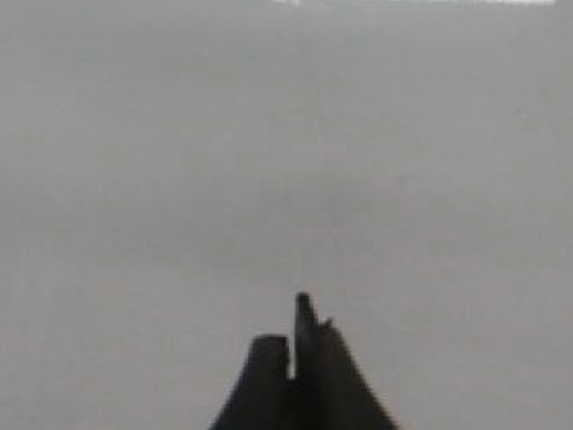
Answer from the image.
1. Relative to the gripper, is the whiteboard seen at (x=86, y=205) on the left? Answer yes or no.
Yes
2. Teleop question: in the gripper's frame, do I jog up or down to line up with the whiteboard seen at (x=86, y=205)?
down
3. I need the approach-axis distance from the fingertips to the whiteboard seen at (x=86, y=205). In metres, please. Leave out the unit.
0.24
